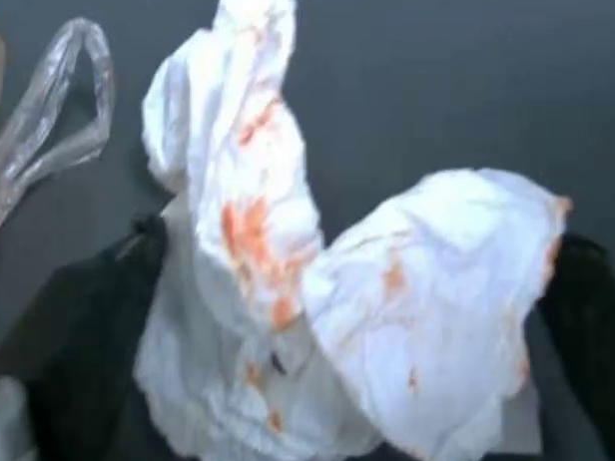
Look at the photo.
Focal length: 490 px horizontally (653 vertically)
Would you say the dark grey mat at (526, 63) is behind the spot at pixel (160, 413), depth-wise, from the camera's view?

yes

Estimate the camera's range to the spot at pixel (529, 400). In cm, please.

About 12.0cm.

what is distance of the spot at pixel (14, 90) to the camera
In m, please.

Estimated at 0.145m.

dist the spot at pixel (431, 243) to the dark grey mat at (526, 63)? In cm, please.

Close to 12.9cm.

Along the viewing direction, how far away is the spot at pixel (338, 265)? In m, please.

Close to 0.078m.

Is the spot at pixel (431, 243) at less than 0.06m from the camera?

no

